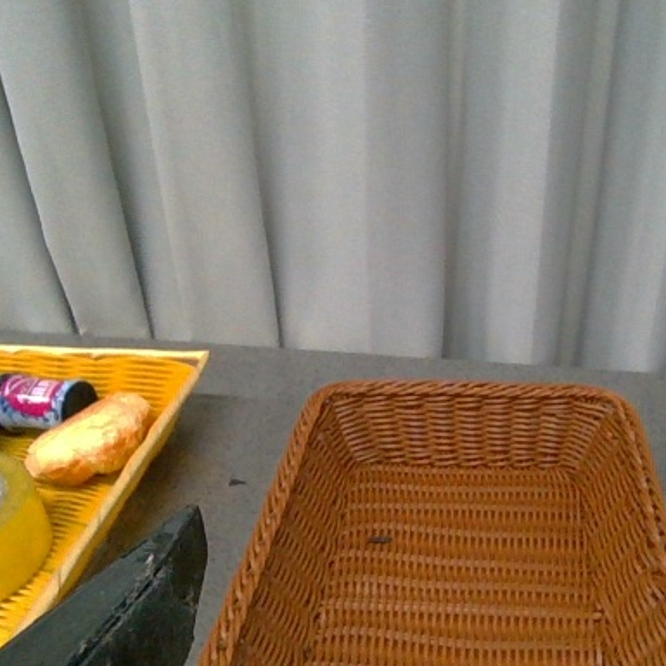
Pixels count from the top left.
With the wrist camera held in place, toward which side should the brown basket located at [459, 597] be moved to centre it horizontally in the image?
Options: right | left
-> left
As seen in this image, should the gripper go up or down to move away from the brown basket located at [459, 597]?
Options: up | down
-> up
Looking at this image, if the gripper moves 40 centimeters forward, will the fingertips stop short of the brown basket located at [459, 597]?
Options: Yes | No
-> No
